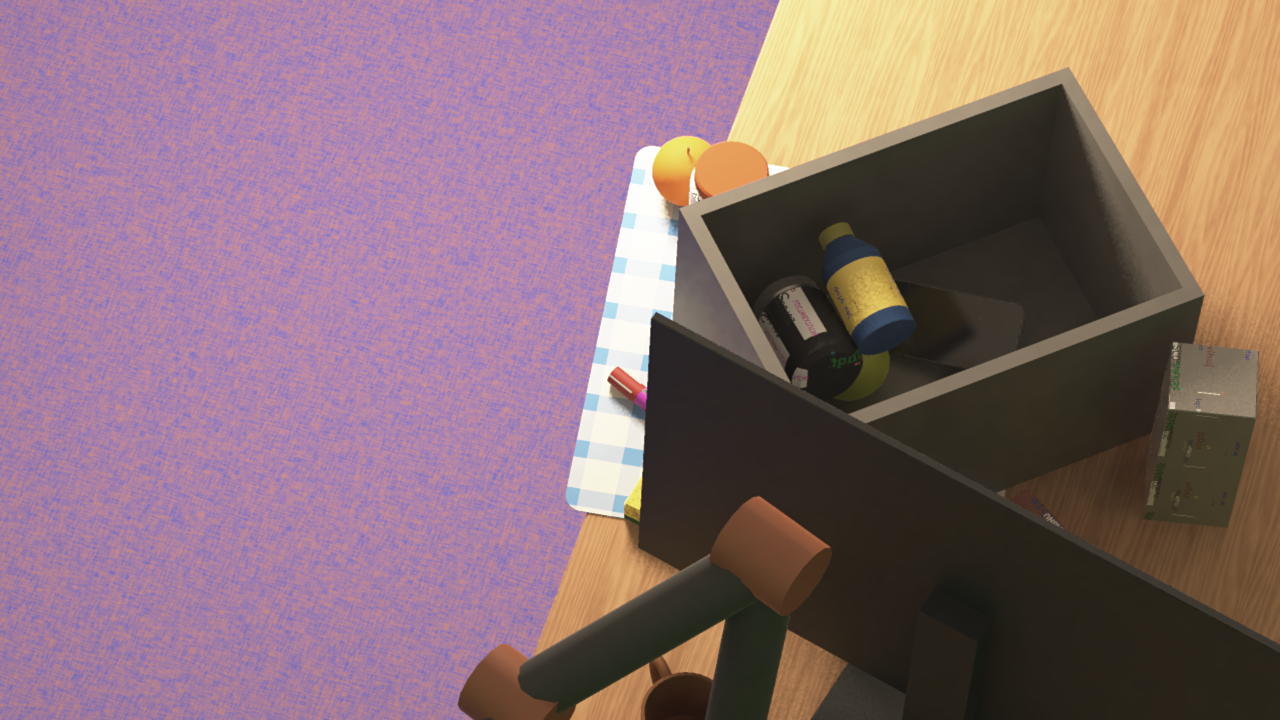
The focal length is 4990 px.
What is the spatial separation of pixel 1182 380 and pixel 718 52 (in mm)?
1487

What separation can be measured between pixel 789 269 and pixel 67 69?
4.680 feet

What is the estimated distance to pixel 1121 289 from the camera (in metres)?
4.462

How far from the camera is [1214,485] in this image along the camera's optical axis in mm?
4384

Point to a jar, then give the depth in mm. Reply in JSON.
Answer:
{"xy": [808, 337], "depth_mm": 4380}

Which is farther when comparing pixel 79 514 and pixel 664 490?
pixel 79 514

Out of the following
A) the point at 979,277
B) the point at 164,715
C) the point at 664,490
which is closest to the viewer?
the point at 664,490

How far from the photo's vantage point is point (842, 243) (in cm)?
440.2

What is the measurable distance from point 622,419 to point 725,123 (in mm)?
1203

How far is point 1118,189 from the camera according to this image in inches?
172.38

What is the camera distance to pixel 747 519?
3745mm

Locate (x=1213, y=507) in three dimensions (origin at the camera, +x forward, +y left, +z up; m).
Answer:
(4.416, -0.507, -0.130)

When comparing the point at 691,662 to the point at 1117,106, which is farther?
the point at 1117,106

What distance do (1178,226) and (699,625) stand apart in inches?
39.30

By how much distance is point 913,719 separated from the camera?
4229 millimetres

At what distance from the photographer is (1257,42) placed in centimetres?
472.0

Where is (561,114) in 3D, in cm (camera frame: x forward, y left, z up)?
(563.9, 8.9, 27.7)

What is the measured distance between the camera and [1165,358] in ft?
14.367

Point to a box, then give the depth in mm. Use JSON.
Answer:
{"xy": [1201, 434], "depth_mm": 4312}
